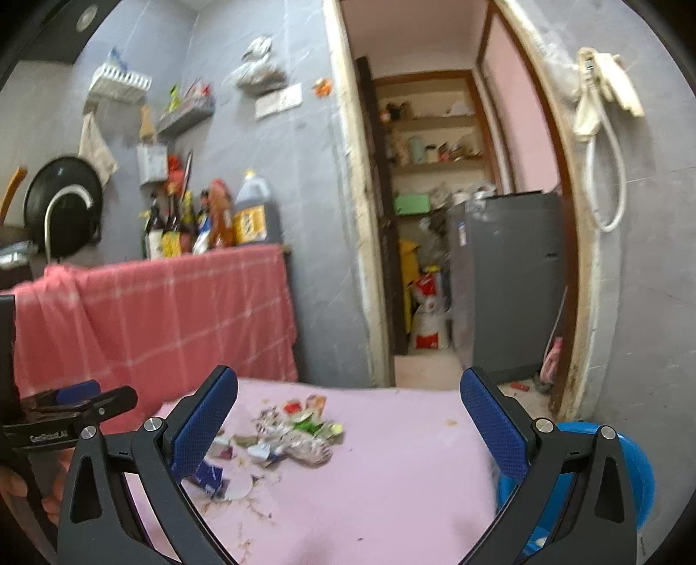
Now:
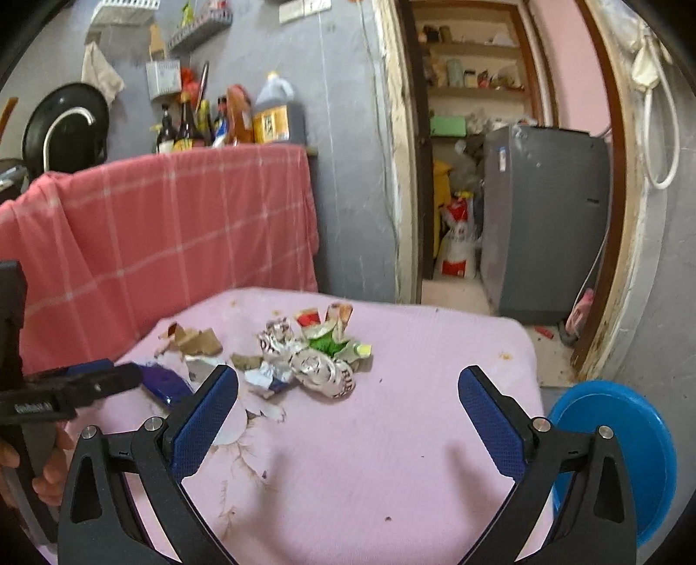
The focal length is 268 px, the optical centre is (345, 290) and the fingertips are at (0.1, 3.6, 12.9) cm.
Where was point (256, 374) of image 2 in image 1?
[256, 449]
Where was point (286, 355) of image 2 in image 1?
[277, 435]
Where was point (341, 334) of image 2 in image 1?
[319, 417]
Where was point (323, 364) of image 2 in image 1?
[306, 440]
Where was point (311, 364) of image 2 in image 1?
[297, 441]
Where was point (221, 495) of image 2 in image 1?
[238, 532]
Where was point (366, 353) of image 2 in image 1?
[338, 431]
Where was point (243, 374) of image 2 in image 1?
[245, 450]
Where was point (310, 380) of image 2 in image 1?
[297, 452]
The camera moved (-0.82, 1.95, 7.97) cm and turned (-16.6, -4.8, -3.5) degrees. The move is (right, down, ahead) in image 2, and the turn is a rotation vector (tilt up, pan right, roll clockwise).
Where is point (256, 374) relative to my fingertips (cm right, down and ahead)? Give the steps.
Match in image 1: (256, 449)
Lens distortion: too large to triangulate
Depth by eye ≈ 19.4 cm
Right of the camera ≈ -6.9 cm
Down from the camera ≈ 6.6 cm
Offset = (right, down, depth) − fingertips = (-6.9, 6.6, 19.4) − (0.1, 3.6, 12.9) = (-7.0, 3.0, 6.5) cm
Is that point where the fingertips would close? no
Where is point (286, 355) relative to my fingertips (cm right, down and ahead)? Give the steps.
Match in image 1: (277, 435)
Lens distortion: too large to triangulate
Depth by eye ≈ 21.2 cm
Right of the camera ≈ -4.9 cm
Down from the camera ≈ 5.4 cm
Offset = (right, down, depth) − fingertips = (-4.9, 5.4, 21.2) − (0.1, 3.6, 12.9) = (-5.0, 1.8, 8.3) cm
Is that point where the fingertips would close? no
